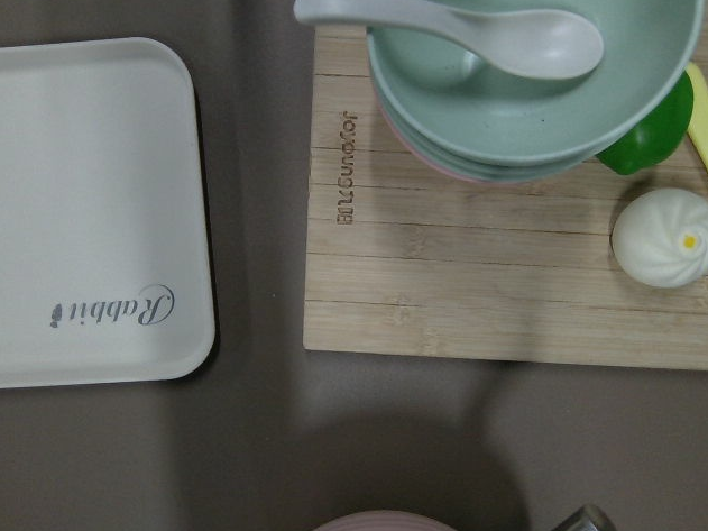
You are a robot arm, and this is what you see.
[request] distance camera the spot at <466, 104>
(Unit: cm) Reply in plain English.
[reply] From the lens, the spot at <466, 104> is about 26.6cm away.
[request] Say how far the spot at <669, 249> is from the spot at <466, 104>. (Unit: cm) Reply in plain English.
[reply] The real-world distance between the spot at <669, 249> and the spot at <466, 104> is approximately 14.9cm.
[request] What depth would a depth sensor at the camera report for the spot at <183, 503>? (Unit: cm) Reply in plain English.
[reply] In this image, the depth of the spot at <183, 503> is roughly 37.0cm.
